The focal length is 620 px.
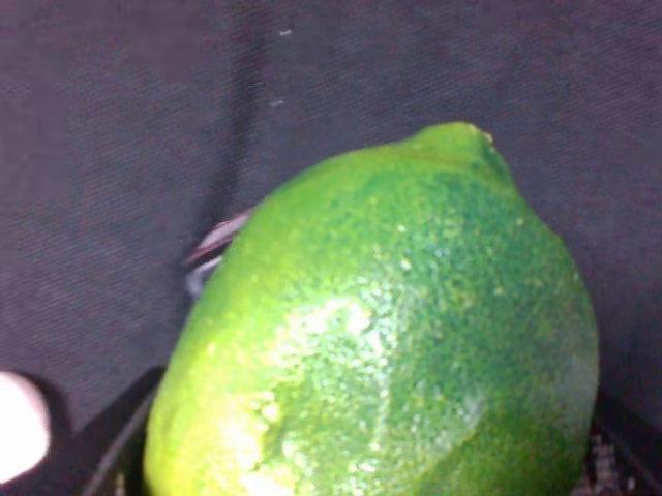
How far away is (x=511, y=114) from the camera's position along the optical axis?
25.2cm

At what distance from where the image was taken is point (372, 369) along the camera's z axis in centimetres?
7.9

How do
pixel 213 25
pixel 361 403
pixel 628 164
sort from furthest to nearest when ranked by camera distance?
pixel 628 164, pixel 213 25, pixel 361 403

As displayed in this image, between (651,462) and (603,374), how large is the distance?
0.20 metres

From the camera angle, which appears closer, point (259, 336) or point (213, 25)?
point (259, 336)

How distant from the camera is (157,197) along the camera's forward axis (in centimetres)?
25.0

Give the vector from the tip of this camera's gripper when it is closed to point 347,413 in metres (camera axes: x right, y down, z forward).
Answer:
(-0.002, -0.010, -0.041)

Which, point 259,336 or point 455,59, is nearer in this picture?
point 259,336

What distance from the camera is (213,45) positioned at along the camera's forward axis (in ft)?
0.79

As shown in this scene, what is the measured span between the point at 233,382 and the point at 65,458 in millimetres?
35

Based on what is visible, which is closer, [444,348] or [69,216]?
[444,348]

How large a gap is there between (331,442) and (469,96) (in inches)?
7.84

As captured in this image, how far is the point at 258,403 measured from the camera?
8.0 cm

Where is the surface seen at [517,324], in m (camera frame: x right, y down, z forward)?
(0.025, 0.010, 0.084)

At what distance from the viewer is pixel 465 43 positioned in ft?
0.81

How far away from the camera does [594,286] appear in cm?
26.8

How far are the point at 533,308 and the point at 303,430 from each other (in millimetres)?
35

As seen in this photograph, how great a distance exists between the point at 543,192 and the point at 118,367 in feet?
0.63

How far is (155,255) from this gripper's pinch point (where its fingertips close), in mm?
157

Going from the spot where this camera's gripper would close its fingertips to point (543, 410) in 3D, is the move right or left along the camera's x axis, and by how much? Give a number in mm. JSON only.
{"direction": "right", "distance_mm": 24}

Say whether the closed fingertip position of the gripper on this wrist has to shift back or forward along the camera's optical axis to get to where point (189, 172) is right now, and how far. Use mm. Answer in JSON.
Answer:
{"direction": "forward", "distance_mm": 129}

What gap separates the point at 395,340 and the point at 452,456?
0.02 metres

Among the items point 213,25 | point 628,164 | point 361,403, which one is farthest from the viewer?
point 628,164

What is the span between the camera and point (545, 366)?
86mm

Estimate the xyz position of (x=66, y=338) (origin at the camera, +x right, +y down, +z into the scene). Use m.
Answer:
(-0.108, 0.036, 0.259)

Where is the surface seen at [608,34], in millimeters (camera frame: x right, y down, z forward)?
(111, -86, 249)

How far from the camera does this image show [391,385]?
0.258ft
